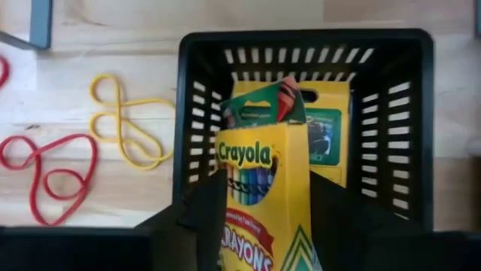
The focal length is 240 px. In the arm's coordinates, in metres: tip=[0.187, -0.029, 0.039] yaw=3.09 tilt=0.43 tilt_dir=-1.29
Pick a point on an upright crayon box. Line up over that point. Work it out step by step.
Upright crayon box: at (262, 196)
Where the gripper would land: (264, 176)
Gap right in the picture ~ -0.001 m
Gap up in the picture ~ -0.008 m
Picture right, in the arm's axes = (cos(yaw), sin(yaw)) = (cos(3.09), sin(3.09)) = (-0.999, 0.052)
Picture up, in the arm's axes = (-sin(yaw), cos(yaw)) = (-0.052, -0.999)
Move = gap right * picture right + gap up * picture up = -0.001 * (-0.999, 0.052) + (-0.008) * (-0.052, -0.999) = (0.001, 0.008) m
New position = tip + move = (0.187, -0.029) + (0.001, 0.008) = (0.188, -0.021) m
Length of the move = sqrt(0.001**2 + 0.008**2) = 0.008 m
Already lined up (within 0.02 m)? 0.008 < 0.02, so yes
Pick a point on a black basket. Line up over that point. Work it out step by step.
Black basket: at (191, 129)
Where the gripper would land: (264, 176)
Gap right in the picture ~ -0.036 m
Gap up in the picture ~ 0.022 m
Picture right, in the arm's axes = (cos(yaw), sin(yaw)) = (cos(3.09), sin(3.09)) = (-0.999, 0.052)
Picture up, in the arm's axes = (-sin(yaw), cos(yaw)) = (-0.052, -0.999)
Move = gap right * picture right + gap up * picture up = -0.036 * (-0.999, 0.052) + 0.022 * (-0.052, -0.999) = (0.035, -0.024) m
New position = tip + move = (0.187, -0.029) + (0.035, -0.024) = (0.222, -0.053) m
Length of the move = sqrt(0.035**2 + (-0.024)**2) = 0.042 m
Already lined up (within 0.02 m)? 0.042 >= 0.02, so no
